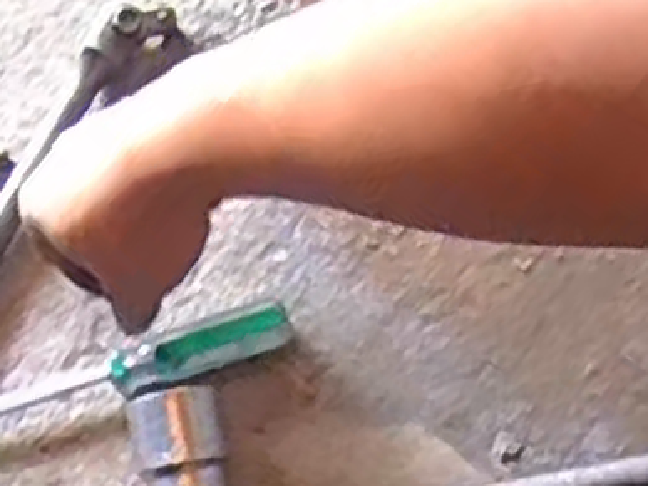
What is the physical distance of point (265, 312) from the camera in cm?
59.2

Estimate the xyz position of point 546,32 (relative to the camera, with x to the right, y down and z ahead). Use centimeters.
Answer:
(4.9, -4.6, 27.6)

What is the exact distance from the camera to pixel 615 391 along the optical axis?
58.9cm

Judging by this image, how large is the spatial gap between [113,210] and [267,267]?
0.591 feet

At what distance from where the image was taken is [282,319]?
1.953 feet

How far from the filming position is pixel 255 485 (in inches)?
22.90

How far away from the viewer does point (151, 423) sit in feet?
1.801

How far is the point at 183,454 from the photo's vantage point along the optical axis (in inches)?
21.60

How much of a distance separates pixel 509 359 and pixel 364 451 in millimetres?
83

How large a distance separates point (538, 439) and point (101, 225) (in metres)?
0.247

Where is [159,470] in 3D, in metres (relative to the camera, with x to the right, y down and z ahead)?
(-0.074, 0.102, 0.547)

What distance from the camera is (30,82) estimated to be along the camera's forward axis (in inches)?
25.37

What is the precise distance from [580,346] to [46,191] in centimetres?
26.5

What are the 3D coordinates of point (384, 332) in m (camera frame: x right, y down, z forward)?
(0.029, 0.044, 0.598)

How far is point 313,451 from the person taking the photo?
1.929 ft

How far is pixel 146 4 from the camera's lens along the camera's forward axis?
649 millimetres

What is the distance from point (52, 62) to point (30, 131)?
41 mm
